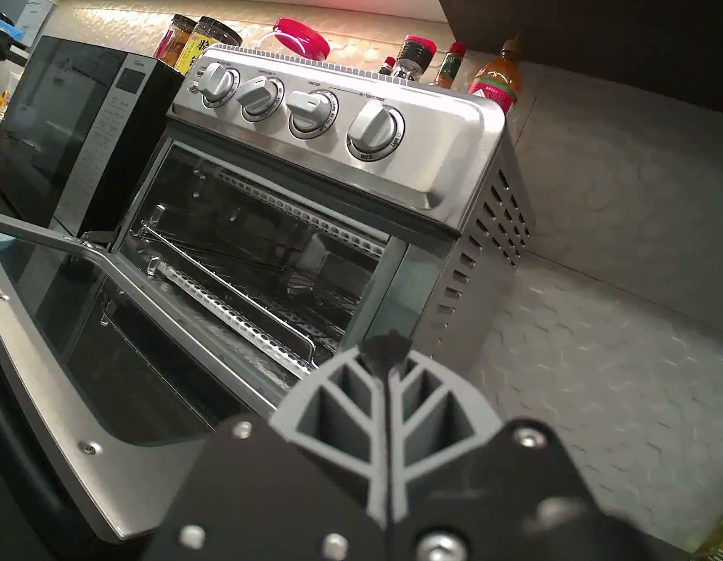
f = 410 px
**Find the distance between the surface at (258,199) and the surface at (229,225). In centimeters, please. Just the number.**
4.9

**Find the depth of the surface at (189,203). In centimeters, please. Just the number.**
47.8

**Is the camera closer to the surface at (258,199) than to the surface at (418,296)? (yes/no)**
No

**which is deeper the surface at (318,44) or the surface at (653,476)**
surface at (318,44)

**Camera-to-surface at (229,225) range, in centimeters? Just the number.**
44.8

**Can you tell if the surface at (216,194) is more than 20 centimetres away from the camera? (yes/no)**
Yes

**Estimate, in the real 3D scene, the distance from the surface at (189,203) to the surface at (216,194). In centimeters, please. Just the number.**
4.4

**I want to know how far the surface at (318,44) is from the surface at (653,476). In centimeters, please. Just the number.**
92.9

